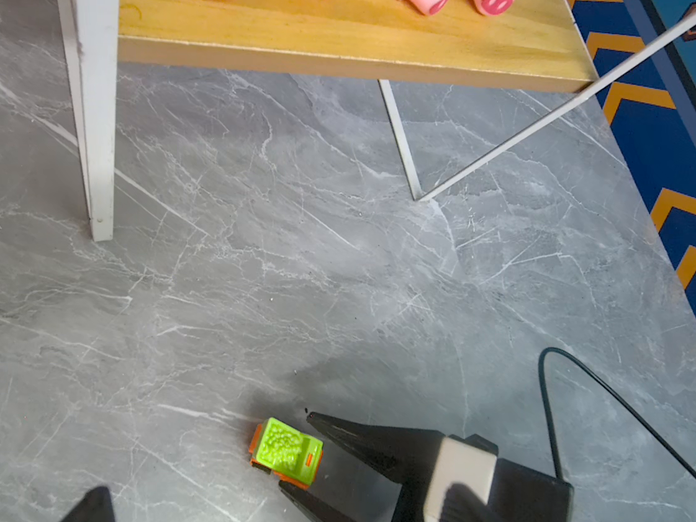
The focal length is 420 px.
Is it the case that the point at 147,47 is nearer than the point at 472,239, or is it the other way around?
the point at 147,47

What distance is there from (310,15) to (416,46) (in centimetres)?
5.6

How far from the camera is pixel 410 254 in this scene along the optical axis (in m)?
0.391

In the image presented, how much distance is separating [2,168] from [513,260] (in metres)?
0.450

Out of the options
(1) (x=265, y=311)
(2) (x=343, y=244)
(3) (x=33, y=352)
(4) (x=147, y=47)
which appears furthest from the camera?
(2) (x=343, y=244)

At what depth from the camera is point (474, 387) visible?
1.264 feet

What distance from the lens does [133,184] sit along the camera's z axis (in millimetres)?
274

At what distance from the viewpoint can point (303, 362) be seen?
30.5 cm

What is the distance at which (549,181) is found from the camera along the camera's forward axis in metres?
0.541

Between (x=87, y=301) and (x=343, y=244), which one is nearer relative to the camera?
(x=87, y=301)

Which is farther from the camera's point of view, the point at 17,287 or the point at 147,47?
the point at 17,287

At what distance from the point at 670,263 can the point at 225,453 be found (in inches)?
24.72

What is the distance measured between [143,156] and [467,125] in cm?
35.2

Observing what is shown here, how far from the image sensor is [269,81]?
363mm

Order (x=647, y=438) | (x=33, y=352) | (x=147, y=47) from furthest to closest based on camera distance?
(x=647, y=438) > (x=33, y=352) > (x=147, y=47)

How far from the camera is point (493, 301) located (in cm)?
43.0

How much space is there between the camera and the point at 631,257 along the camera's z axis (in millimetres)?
581

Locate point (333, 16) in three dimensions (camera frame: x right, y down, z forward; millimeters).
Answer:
(-8, -98, 183)

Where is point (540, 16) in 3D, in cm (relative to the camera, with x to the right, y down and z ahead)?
(11.2, -13.7, 27.7)

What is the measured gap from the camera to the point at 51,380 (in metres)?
0.217

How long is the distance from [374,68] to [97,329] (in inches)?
8.24

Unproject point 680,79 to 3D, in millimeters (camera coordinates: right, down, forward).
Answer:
(440, -229, 654)

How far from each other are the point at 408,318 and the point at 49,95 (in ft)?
1.034
